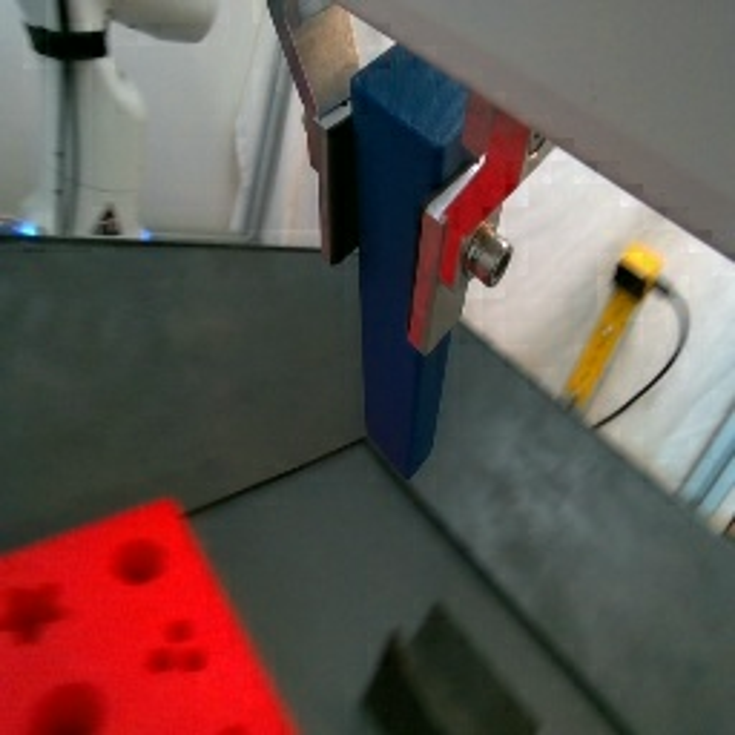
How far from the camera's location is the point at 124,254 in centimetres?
43.4

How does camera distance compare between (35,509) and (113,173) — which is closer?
(35,509)

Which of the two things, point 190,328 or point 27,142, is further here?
point 27,142

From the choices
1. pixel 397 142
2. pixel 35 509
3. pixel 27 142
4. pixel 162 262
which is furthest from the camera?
pixel 27 142

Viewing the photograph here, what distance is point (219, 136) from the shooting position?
1.020m

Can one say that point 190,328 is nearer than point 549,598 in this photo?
Yes

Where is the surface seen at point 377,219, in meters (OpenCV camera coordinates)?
(0.006, -0.035, 0.140)

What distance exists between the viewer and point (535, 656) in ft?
1.645

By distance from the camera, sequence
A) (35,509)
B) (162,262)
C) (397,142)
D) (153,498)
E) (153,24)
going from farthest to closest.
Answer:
(153,24) → (162,262) → (153,498) → (35,509) → (397,142)

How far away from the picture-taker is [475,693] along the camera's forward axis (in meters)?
0.417

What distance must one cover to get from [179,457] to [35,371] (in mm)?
136

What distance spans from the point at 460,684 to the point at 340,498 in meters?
0.212

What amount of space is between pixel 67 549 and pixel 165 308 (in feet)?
0.638

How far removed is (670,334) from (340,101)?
2.123 ft

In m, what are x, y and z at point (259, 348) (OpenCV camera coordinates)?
(-0.118, -0.019, 0.535)

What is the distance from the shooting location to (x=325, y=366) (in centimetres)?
61.2

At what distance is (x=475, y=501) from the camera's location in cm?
58.7

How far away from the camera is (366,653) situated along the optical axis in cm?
42.7

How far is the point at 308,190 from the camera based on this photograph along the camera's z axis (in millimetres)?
1017

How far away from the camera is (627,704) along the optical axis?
1.557 ft

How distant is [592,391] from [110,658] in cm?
64.6

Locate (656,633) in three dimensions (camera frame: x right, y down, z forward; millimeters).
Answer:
(328, 218, 491)

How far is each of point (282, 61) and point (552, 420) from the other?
0.787 m
